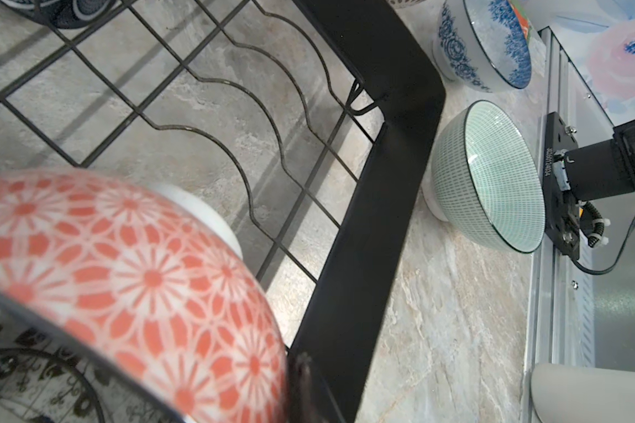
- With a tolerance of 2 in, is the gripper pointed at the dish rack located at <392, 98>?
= No.
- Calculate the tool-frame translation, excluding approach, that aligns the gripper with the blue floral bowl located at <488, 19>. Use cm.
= right 22.9, then up 3.9
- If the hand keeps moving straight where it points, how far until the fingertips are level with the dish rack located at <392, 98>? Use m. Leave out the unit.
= 0.195
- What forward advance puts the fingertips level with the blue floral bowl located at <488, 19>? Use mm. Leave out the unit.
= 361
